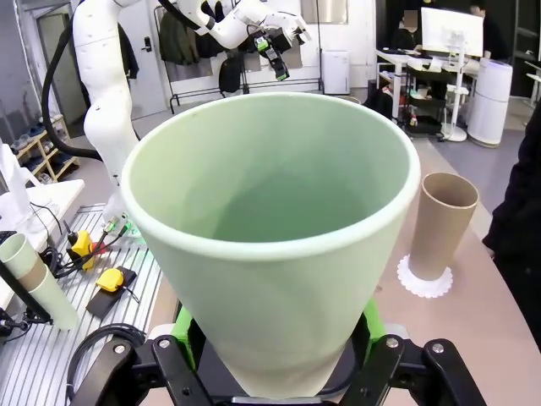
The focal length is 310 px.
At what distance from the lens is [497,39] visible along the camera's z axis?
2.441 metres

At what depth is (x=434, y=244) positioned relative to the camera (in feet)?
1.274

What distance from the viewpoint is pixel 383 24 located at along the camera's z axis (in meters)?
3.294

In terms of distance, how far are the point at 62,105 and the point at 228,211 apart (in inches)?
216.91

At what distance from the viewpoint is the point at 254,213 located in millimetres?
138

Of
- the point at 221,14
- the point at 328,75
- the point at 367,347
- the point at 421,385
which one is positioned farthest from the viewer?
the point at 328,75

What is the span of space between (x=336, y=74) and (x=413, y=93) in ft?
4.412

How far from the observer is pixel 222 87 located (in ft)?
11.829

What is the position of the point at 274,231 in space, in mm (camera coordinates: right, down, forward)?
(2, 9, 145)

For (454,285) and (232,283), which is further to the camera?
(454,285)

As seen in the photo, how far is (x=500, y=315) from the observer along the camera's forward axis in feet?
1.188

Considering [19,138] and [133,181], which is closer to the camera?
[133,181]

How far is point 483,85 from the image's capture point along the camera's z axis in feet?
7.165

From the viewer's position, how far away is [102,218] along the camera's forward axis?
838mm

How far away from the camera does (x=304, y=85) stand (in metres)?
3.935

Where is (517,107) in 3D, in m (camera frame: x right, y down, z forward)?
(3.836, -1.619, 3.449)

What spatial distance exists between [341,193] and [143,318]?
0.622 metres

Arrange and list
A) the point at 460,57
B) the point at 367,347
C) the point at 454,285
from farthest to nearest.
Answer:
the point at 460,57
the point at 454,285
the point at 367,347

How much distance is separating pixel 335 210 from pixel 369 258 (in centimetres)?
6.1

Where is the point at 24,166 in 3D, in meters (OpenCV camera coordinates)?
(-2.476, -0.459, 2.336)

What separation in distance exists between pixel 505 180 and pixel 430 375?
2.819 meters

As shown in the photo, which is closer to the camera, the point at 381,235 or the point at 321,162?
the point at 381,235

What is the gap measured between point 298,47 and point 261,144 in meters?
4.092
